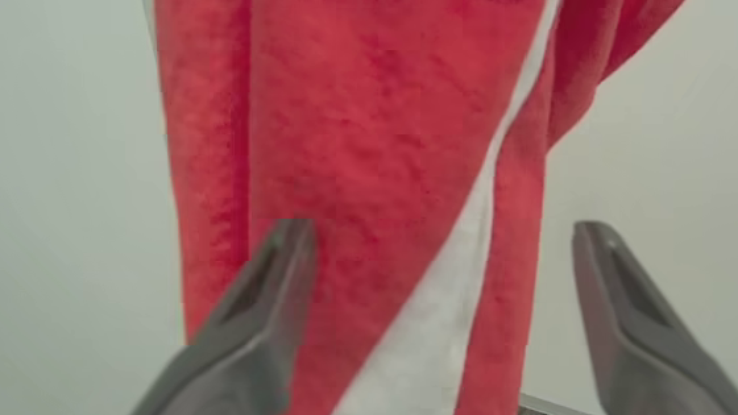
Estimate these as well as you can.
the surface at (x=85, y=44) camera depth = 26.3 inches
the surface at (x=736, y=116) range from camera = 21.4 inches
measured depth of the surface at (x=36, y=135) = 25.1 inches
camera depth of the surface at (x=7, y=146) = 24.2 inches
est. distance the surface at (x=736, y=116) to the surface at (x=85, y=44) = 24.2 inches
